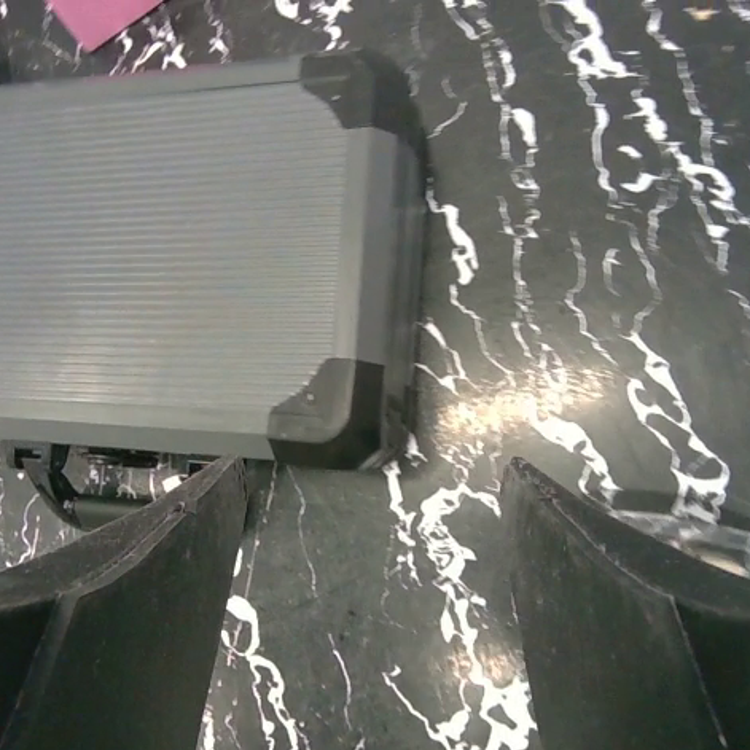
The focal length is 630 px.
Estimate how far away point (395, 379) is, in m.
0.33
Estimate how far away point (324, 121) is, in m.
0.30
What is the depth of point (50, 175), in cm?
34.1
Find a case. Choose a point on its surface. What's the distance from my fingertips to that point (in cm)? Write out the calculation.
Where the fingertips would meet: pixel (370, 471), depth ≈ 14.9 cm
Case: pixel (161, 261), depth ≈ 31.6 cm
Ahead = object depth - fingertip depth = 31.6 - 14.9 = 16.7 cm
Right of the fingertips ≈ -10.7 cm
Down from the fingertips ≈ -8.4 cm
Straight-line distance = √(ahead² + right² + down²) = √(16.7² + (-10.7)² + (-8.4)²) = 21.5 cm
